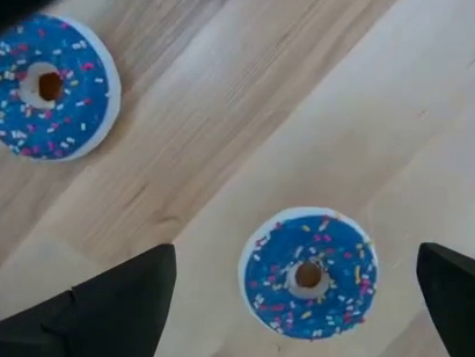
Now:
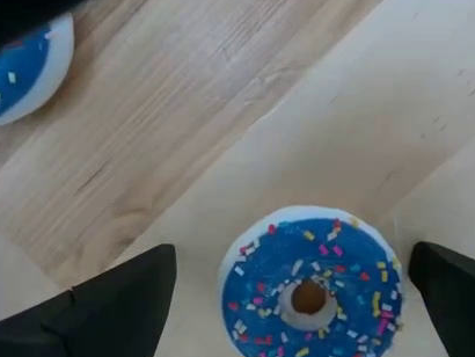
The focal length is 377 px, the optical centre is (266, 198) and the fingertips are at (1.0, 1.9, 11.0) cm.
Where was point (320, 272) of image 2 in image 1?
[316, 254]
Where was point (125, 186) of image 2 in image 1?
[161, 201]
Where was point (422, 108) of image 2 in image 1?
[383, 131]
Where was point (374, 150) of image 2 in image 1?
[350, 163]
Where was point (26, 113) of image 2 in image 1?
[89, 150]
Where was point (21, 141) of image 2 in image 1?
[79, 171]
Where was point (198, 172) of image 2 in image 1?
[217, 187]
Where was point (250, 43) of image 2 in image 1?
[253, 87]
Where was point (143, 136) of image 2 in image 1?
[173, 162]
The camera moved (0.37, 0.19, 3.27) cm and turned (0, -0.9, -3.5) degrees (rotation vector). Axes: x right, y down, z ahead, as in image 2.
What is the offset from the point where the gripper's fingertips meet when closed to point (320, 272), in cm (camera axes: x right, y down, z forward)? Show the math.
Same point in image 1: (316, 254)
Lens distortion: small
With the camera's turn undone = (316, 254) rotated by (0, 0.9, 3.5) degrees = (319, 257)
Shift in y = 257 - 272 = -15 px
Pixels from centre = 257 - 198 = 59 px
Depth = (focal length * move down - pixels from centre * move ahead) / shift = (377 * 0.19 - 59 * 3.27) / (-15) = (71.63 - 192.93) / (-15) = -121.3 / (-15) = 8.1 cm
Right of the camera = (x - centre x) * depth / focal length = (320 - 266) * 8.1 / 377 = 1.2 cm
Down from the camera = (y - centre y) * depth / focal length = (272 - 198) * 8.1 / 377 = 1.6 cm
Offset = (right, down, depth) - fingertips = (1.2, 1.6, 8.1) - (1.0, 1.9, 11.0) = (0.2, -0.3, -2.9) cm
Would the fingertips close on that exact spot? maybe
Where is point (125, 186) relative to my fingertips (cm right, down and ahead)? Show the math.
Same point in image 1: (161, 201)
Lens distortion: small
With the camera's turn undone = (161, 201) rotated by (0, 0.9, 3.5) degrees = (167, 195)
Shift in x = 167 - 125 = 42 px
Pixels from centre = 167 - 266 = -99 px
Depth = (focal length * move right - pixels from centre * move ahead) / shift = (377 * 0.37 - (-99) * 3.27) / 42 = (139.49 - (-323.73)) / 42 = 463.22 / 42 = 11.0 cm
Right of the camera = (x - centre x) * depth / focal length = (125 - 266) * 11.0 / 377 = -4.1 cm
Down from the camera = (y - centre y) * depth / focal length = (186 - 198) * 11.0 / 377 = -0.4 cm
Offset = (right, down, depth) - fingertips = (-4.1, -0.4, 11.0) - (1.0, 1.9, 11.0) = (-5.1, -2.3, 0.0) cm
Would the fingertips close on that exact spot? no
